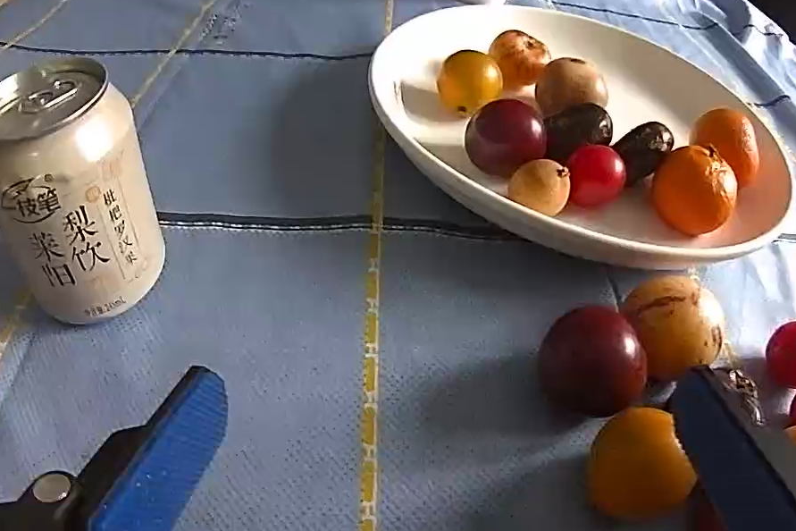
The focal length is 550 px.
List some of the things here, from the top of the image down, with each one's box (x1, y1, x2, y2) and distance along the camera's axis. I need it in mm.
white oval plate: [369, 5, 792, 269], 382 mm
dark purple fruit: [465, 99, 547, 177], 257 mm
dark purple fruit: [544, 103, 613, 164], 274 mm
orange fruit: [691, 107, 759, 188], 273 mm
dark purple fruit: [614, 122, 675, 187], 262 mm
red cherry tomato: [566, 144, 626, 207], 251 mm
orange fruit: [650, 145, 738, 236], 245 mm
dark purple fruit: [538, 306, 647, 417], 173 mm
orange fruit: [586, 406, 697, 520], 148 mm

